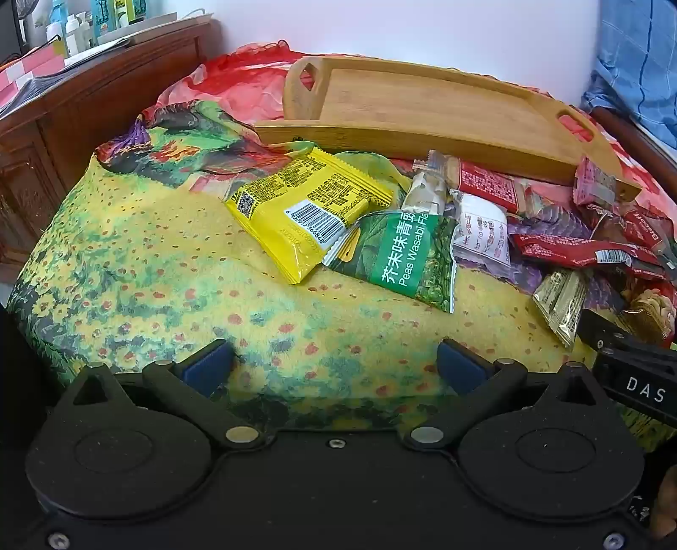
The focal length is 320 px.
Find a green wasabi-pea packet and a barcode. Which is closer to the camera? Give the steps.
Green wasabi-pea packet: at (406, 258), depth: about 15.4 cm
Barcode: at (303, 210), depth: about 17.4 cm
Depths: 15.4 < 17.4
Closer: green wasabi-pea packet
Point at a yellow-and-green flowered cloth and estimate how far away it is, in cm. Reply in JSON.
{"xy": [140, 271], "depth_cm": 16.3}
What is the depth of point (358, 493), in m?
0.044
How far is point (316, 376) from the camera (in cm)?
13.5
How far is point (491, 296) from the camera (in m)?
0.158
